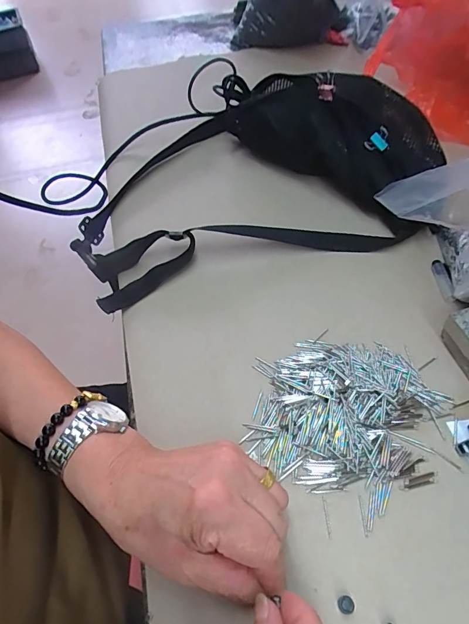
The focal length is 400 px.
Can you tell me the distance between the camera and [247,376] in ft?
1.074

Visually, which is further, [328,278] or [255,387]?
[328,278]

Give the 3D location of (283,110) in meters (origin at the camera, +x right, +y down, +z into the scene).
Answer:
(0.055, -0.228, 0.449)

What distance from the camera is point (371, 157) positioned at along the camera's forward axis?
391 mm

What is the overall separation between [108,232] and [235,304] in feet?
0.622

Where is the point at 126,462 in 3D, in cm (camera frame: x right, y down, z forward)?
(-6.8, 9.4, 24.9)

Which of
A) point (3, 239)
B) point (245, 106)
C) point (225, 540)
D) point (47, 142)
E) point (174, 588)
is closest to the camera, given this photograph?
point (225, 540)

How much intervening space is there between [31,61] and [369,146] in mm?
2511

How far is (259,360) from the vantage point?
33.3 centimetres

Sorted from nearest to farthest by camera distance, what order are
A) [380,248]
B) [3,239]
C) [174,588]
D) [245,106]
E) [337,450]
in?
[174,588] → [337,450] → [380,248] → [245,106] → [3,239]

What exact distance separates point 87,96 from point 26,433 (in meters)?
2.131

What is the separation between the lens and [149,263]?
0.401m

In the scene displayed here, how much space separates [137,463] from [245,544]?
8.2 centimetres

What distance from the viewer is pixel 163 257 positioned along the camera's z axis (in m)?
0.406

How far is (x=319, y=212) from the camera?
469mm

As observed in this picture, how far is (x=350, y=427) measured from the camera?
0.951ft

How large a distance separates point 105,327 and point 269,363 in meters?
1.246

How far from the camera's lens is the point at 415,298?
36.9 centimetres

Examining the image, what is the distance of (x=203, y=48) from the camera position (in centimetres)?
71.0

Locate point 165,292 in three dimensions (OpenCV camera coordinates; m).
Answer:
(-0.067, -0.018, 0.384)

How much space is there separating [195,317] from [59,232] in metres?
1.244

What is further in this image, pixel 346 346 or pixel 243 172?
pixel 243 172

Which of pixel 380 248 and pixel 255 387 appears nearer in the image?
pixel 255 387
